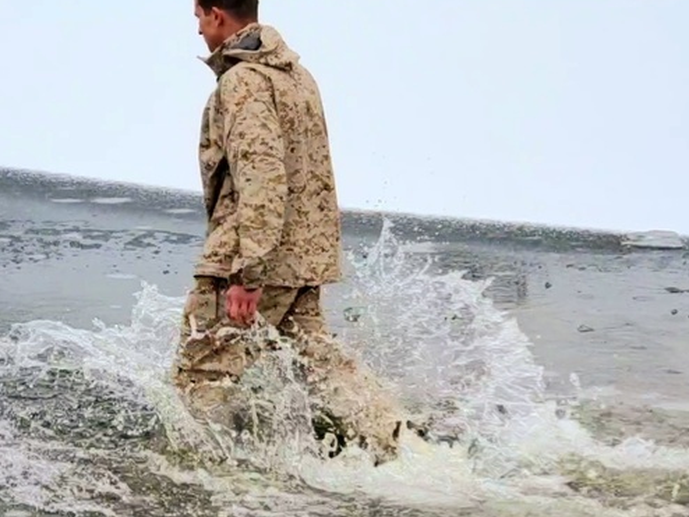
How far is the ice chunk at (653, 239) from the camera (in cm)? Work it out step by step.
Opposite edges: (621, 240), (683, 240)
True size ≈ 37.3 cm
Apparent size = 683 - 621 = 62 px
Focal length ≈ 1540 px
Depth = focal length × true size / apparent size = 1540 × 37.3 / 62 = 926.5 cm
